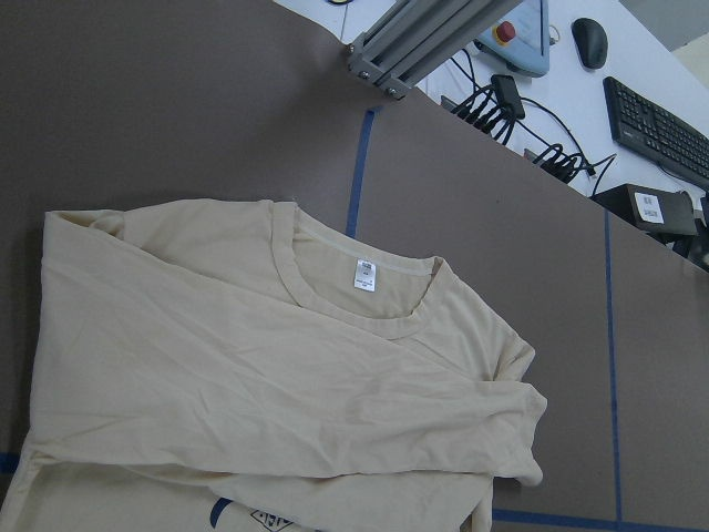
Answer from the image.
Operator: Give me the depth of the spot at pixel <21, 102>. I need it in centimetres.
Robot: Approximately 32.7 centimetres
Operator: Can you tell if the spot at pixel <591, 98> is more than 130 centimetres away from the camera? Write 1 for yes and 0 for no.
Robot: 0
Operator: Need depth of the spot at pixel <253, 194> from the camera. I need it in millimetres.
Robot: Approximately 407 millimetres
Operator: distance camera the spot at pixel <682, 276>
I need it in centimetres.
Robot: Approximately 81.2 centimetres
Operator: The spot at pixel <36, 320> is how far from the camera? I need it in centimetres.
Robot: Approximately 30.6 centimetres
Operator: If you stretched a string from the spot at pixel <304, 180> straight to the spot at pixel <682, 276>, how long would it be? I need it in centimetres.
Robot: Approximately 68.1 centimetres
